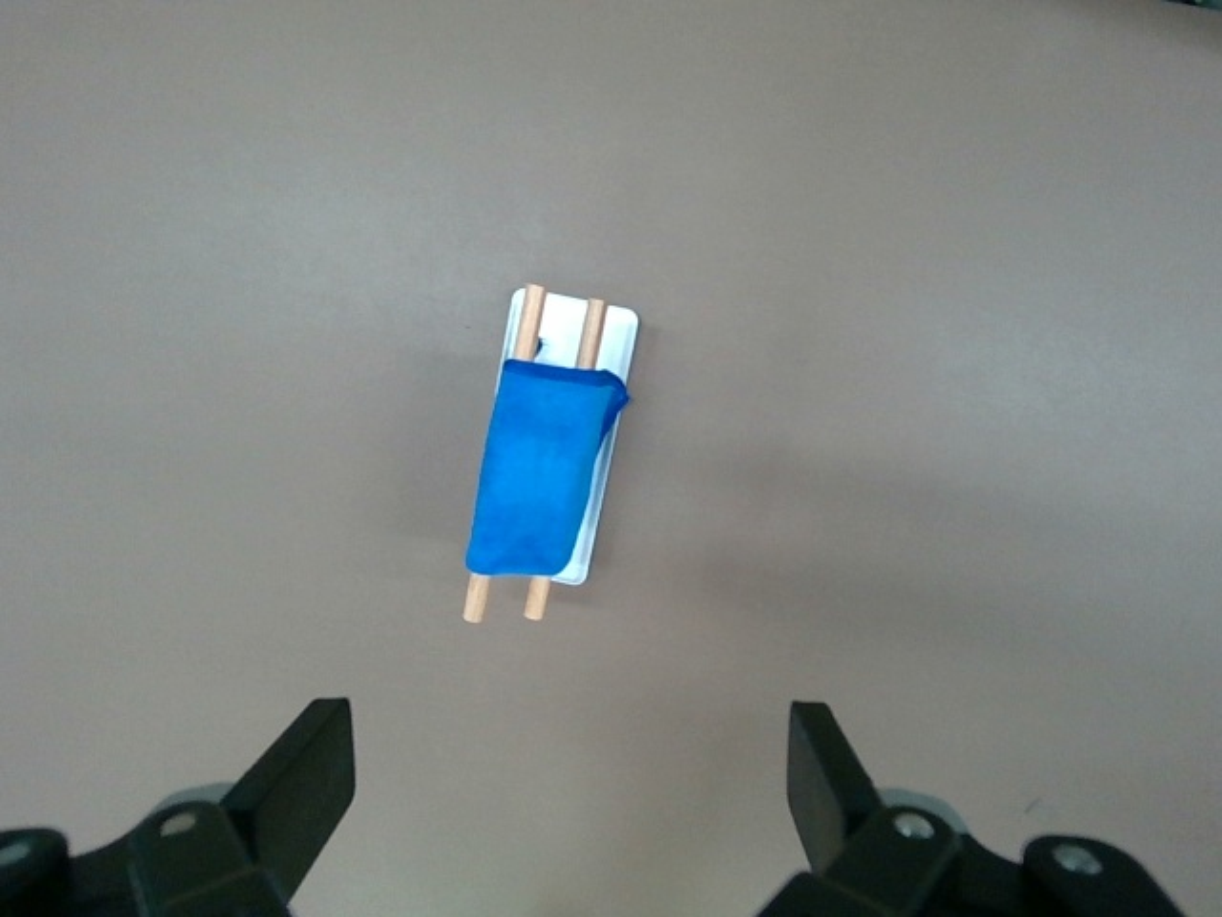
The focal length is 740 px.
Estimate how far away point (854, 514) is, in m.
0.64
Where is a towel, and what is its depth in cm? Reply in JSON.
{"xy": [554, 411], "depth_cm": 50.7}
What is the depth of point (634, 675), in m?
0.67
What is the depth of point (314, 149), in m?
0.61
